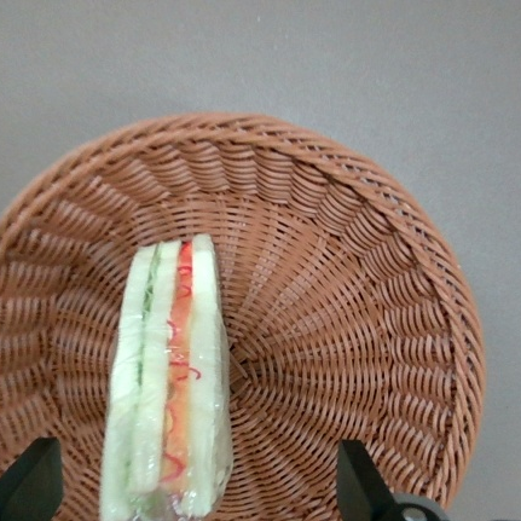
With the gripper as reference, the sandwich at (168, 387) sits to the left.
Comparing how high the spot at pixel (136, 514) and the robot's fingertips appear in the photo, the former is lower.
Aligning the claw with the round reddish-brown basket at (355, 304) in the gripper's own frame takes 8.5 centimeters right and 2.7 centimeters up.
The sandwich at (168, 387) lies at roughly 21.3 centimeters from the camera.
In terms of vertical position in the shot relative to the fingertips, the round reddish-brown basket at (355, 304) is further up.
